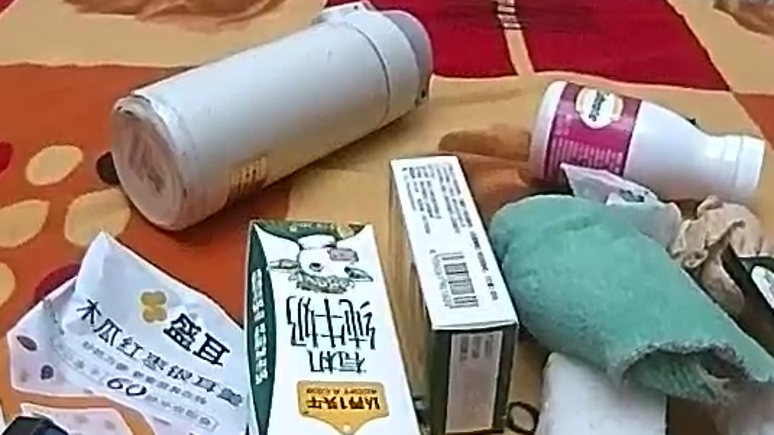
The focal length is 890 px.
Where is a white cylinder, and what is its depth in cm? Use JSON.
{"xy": [237, 125], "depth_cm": 37.3}
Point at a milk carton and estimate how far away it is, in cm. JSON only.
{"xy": [333, 431], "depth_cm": 24.4}
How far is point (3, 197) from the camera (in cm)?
40.2
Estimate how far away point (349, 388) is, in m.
0.26
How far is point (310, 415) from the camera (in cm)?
24.8
